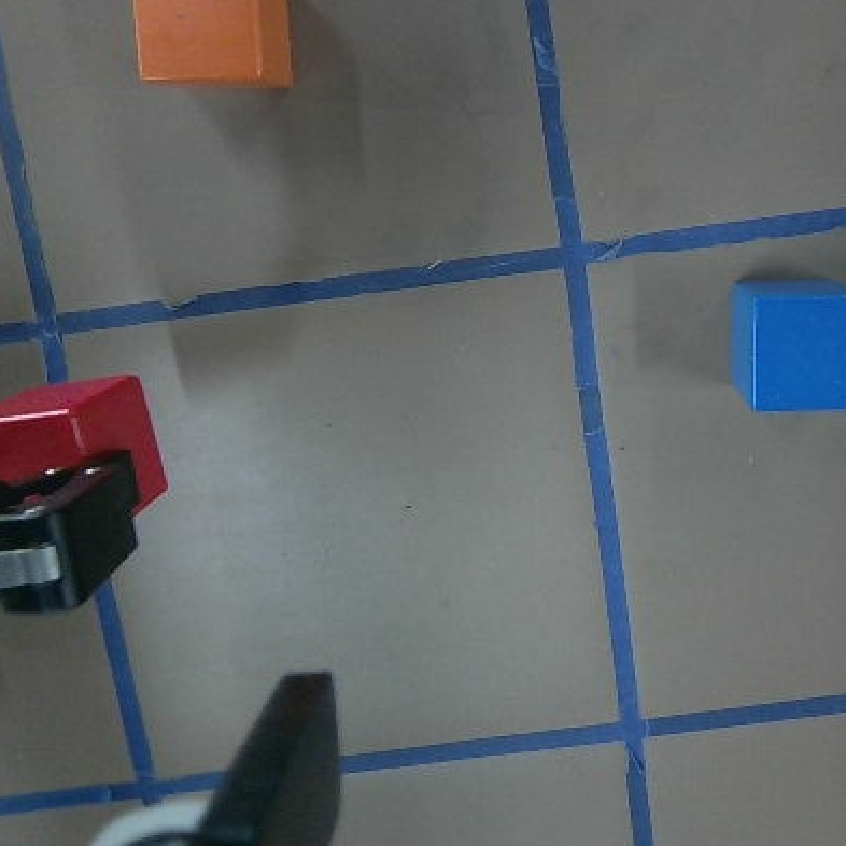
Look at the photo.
Operator: Robot, how far up or down in your own frame do you need to shift to line up with the blue block at (801, 334)? Measure in centimeters. Just the number. Positive means up.
Robot: +2.7
Operator: Which way is the red block at (65, 425), left or right of the gripper jaws?
Robot: left
Operator: The blue block at (801, 334), relative to the gripper: left side or right side?
Robot: right
